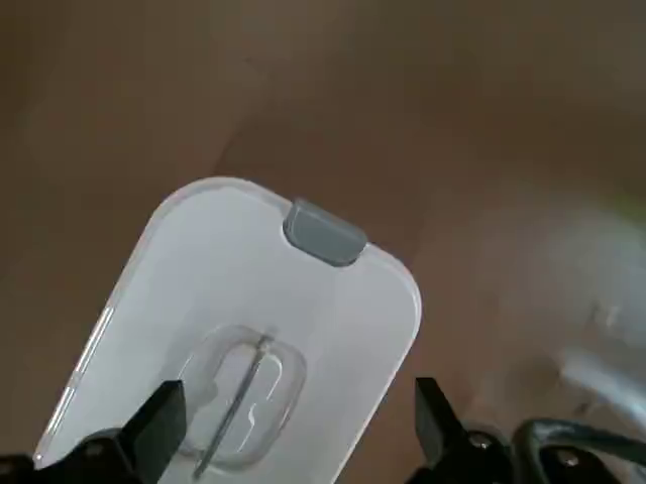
How far back from the lens is the spot at pixel x=561, y=417?
Answer:
59.4cm
Please tell me the depth of the spot at pixel x=526, y=58 as seen from the camera.
Answer:
47.3cm
Compute the depth of the spot at pixel x=230, y=329 in camera coordinates.
Answer:
30.6cm
From the camera's point of view, is the spot at pixel x=107, y=453 or the spot at pixel x=511, y=241 farther away?
Answer:
the spot at pixel x=511, y=241
Depth to the spot at pixel x=142, y=308, please.
Answer:
28.8cm
